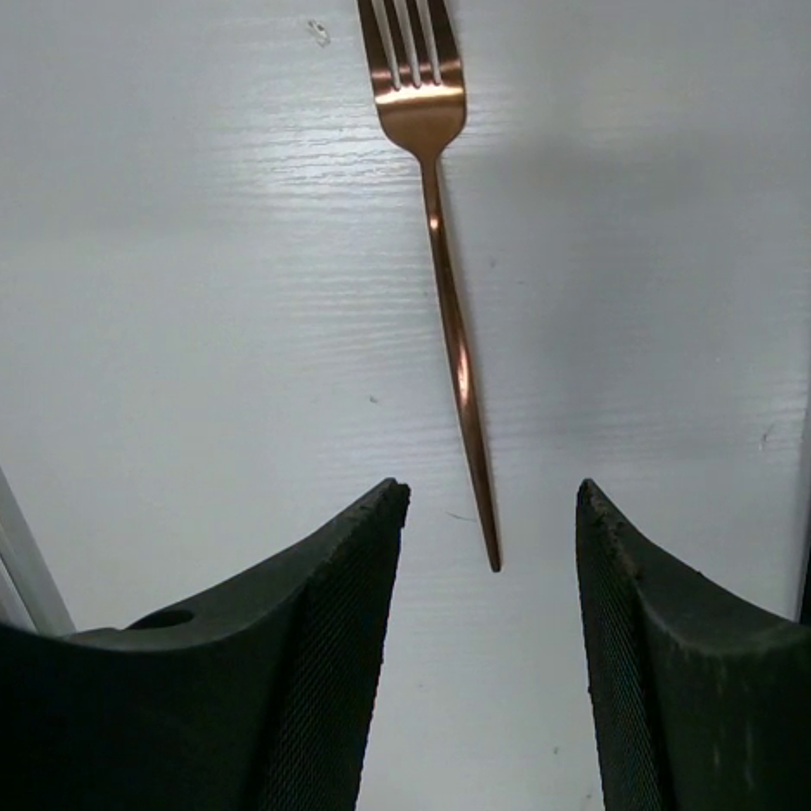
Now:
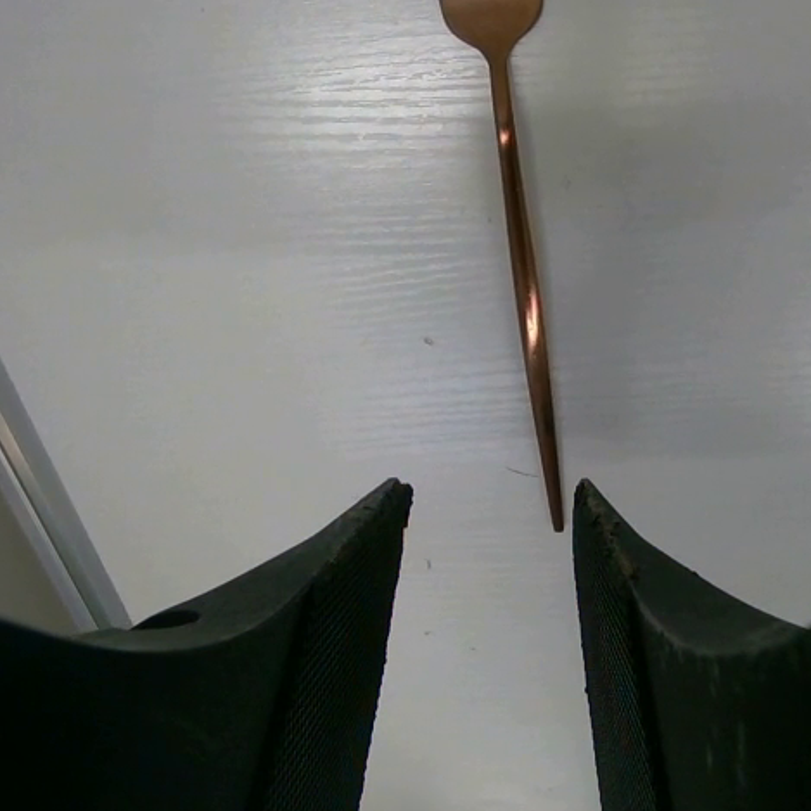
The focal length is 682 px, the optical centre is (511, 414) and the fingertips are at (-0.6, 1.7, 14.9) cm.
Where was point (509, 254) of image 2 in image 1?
[442, 323]
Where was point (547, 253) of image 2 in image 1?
[476, 322]
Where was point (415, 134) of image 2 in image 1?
[359, 221]
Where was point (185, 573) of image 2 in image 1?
[142, 593]
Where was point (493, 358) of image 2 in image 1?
[431, 415]
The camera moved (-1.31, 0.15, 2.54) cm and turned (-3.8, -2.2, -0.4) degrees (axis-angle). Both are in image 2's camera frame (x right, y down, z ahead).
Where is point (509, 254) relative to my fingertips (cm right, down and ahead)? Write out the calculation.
In image 1: (442, 323)
Lens distortion: small
Corrected for the turn = (442, 323) rotated by (3.8, 2.2, 0.4) degrees = (469, 276)
Disparity in x = 469 - 509 = -40 px
Pixels from centre = 469 - 511 = -42 px
Depth = (focal length * move right - pixels from centre * move ahead) / disparity = (682 * (-1.31) - (-42) * 2.54) / (-40) = (-893.42 - (-106.68)) / (-40) = -786.74 / (-40) = 19.7 cm
Right of the camera = (x - centre x) * depth / focal length = (509 - 511) * 19.7 / 682 = -0.1 cm
Down from the camera = (y - centre y) * depth / focal length = (254 - 414) * 19.7 / 682 = -4.6 cm
Offset = (right, down, depth) - fingertips = (-0.1, -4.6, 19.7) - (-0.6, 1.7, 14.9) = (0.5, -6.3, 4.8) cm
Would the fingertips close on that exact spot? no
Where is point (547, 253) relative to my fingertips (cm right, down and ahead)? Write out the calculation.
In image 1: (476, 322)
Lens distortion: small
Corrected for the turn = (476, 322) rotated by (3.8, 2.2, 0.4) degrees = (503, 275)
Disparity in x = 503 - 547 = -44 px
Pixels from centre = 503 - 511 = -8 px
Depth = (focal length * move right - pixels from centre * move ahead) / disparity = (682 * (-1.31) - (-8) * 2.54) / (-44) = (-893.42 - (-20.32)) / (-44) = -873.1 / (-44) = 19.8 cm
Right of the camera = (x - centre x) * depth / focal length = (547 - 511) * 19.8 / 682 = 1.0 cm
Down from the camera = (y - centre y) * depth / focal length = (253 - 414) * 19.8 / 682 = -4.7 cm
Offset = (right, down, depth) - fingertips = (1.0, -4.7, 19.8) - (-0.6, 1.7, 14.9) = (1.6, -6.4, 4.9) cm
Would the fingertips close on that exact spot? no
